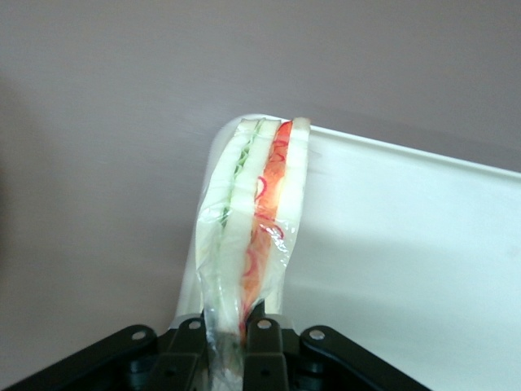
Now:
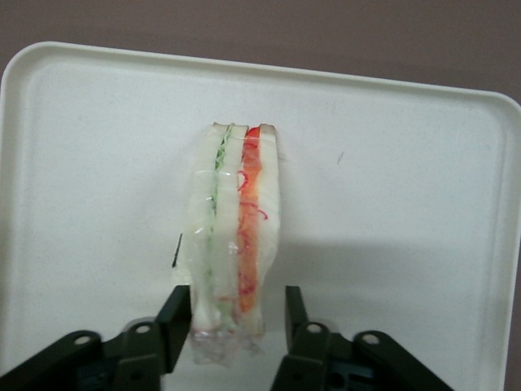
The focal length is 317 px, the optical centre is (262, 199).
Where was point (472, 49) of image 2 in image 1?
out of view
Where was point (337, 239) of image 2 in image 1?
[502, 330]
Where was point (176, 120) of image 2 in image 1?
[366, 199]
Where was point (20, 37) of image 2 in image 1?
[235, 105]
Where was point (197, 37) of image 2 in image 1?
[398, 123]
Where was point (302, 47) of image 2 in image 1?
[498, 144]
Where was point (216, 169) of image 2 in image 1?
moved
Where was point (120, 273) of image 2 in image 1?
hidden
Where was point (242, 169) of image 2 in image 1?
moved
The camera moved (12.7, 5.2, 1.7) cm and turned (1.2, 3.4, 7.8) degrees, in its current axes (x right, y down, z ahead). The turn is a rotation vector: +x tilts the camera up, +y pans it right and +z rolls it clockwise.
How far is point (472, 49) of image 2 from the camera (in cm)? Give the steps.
In image 1: out of view, so can't triangulate
Depth ≈ 23.7 cm
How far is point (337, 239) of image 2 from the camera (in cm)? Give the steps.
In image 1: (502, 330)
Lens distortion: small
Corrected for the turn = (502, 330) rotated by (-1.2, -3.4, -7.8) degrees = (490, 301)
Shift in x = 490 − 337 = 153 px
Pixels from centre = 490 − 262 = 228 px
Depth = (focal length × move right − pixels from centre × move ahead) ÷ shift = (317 × 12.7 − 228 × 1.7) ÷ 153 = (4025.9 − 387.6) ÷ 153 = 3638.3 ÷ 153 = 23.8 cm
